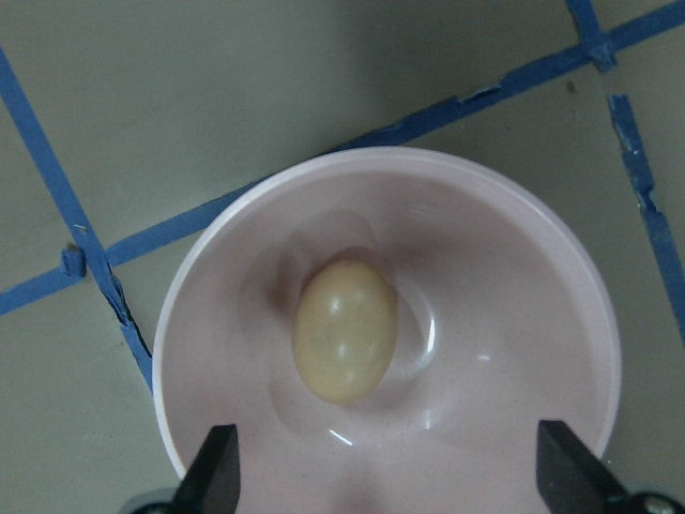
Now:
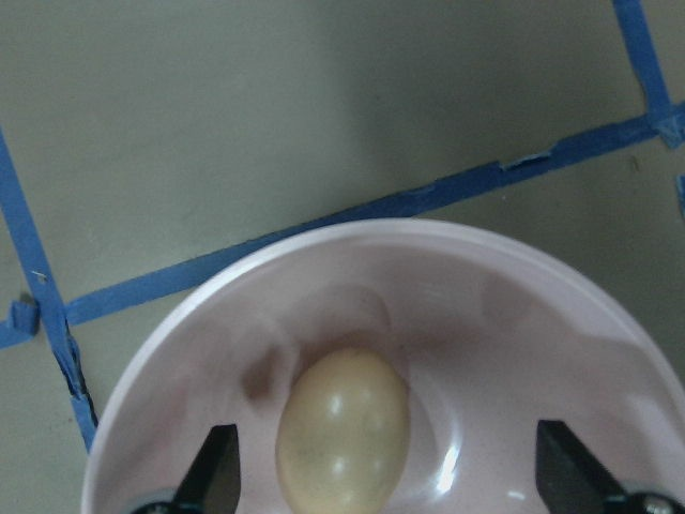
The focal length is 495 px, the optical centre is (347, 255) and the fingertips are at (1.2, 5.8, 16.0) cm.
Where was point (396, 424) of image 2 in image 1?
[385, 316]
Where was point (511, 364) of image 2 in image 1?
[475, 265]
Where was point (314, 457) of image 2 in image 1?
[322, 344]
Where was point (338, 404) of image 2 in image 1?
[337, 303]
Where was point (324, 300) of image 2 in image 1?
[319, 224]
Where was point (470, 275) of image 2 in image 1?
[438, 194]
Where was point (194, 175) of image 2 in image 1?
[199, 131]
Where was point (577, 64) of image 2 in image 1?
[519, 4]
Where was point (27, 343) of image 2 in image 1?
[78, 284]
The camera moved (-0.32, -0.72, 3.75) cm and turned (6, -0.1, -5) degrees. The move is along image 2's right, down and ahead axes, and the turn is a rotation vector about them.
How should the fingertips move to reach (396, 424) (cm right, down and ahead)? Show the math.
Same point in image 1: (385, 316)
Lens distortion: small
With the camera's turn undone = (385, 316) rotated by (-6, 0.1, 5) degrees = (379, 373)
Shift in y = 373 − 424 = -51 px
Pixels from centre = 373 − 255 = 118 px
Depth = (focal length × move down − pixels from centre × move ahead) / shift = (495 × (-0.72) − 118 × 3.75) / (-51) = (-356.4 − 442.5) / (-51) = -798.9 / (-51) = 15.7 cm
Right of the camera = (x − centre x) × depth / focal length = (396 − 347) × 15.7 / 495 = 1.6 cm
Down from the camera = (y − centre y) × depth / focal length = (424 − 255) × 15.7 / 495 = 5.4 cm
From the fingertips = (right, down, depth) − fingertips = (1.6, 5.4, 15.7) − (1.2, 5.8, 16.0) = (0.4, -0.4, -0.3) cm
Between the fingers? yes
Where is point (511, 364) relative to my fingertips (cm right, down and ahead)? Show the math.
Same point in image 1: (475, 265)
Lens distortion: small
With the camera's turn undone = (475, 265) rotated by (-6, 0.1, 5) degrees = (473, 328)
Shift in x = 473 − 511 = -38 px
Pixels from centre = 473 − 347 = 126 px
Depth = (focal length × move right − pixels from centre × move ahead) / shift = (495 × (-0.32) − 126 × 3.75) / (-38) = (-158.4 − 472.5) / (-38) = -630.9 / (-38) = 16.6 cm
Right of the camera = (x − centre x) × depth / focal length = (511 − 347) × 16.6 / 495 = 5.5 cm
Down from the camera = (y − centre y) × depth / focal length = (364 − 255) × 16.6 / 495 = 3.7 cm
From the fingertips = (right, down, depth) − fingertips = (5.5, 3.7, 16.6) − (1.2, 5.8, 16.0) = (4.3, -2.1, 0.6) cm
Between the fingers? no
